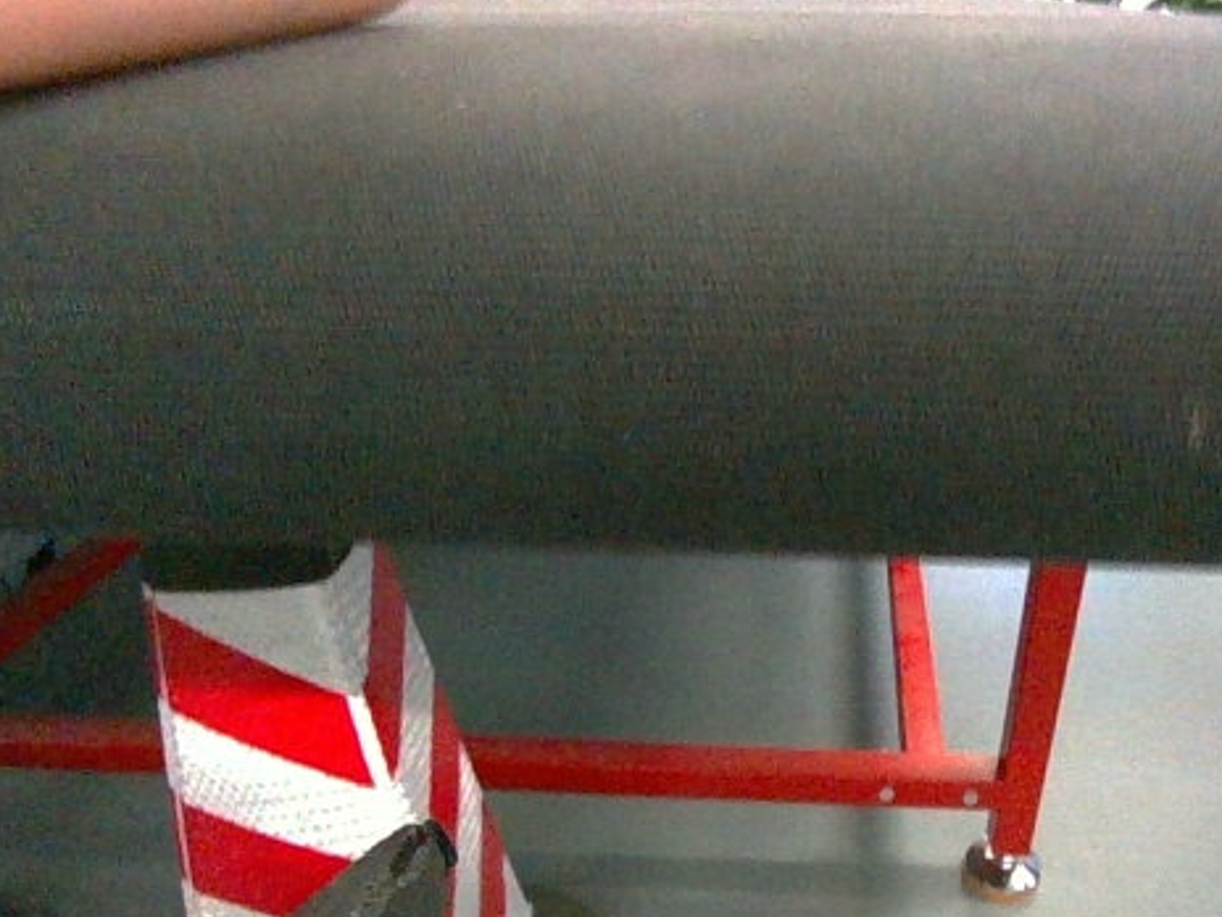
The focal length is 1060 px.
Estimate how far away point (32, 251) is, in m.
0.185
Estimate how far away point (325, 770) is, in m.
0.643
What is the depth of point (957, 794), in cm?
105.1
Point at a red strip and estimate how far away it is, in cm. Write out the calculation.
Position in the image: (219, 686)
Opposite edges: (162, 659), (361, 751)
Span in the image = sqrt((361 - 162)^2 + (751 - 659)^2) = 219 px
True span ≈ 12.0 cm
Depth = focal length * true span / span in the image = 1060 * 12.0 / 219 = 58.1 cm
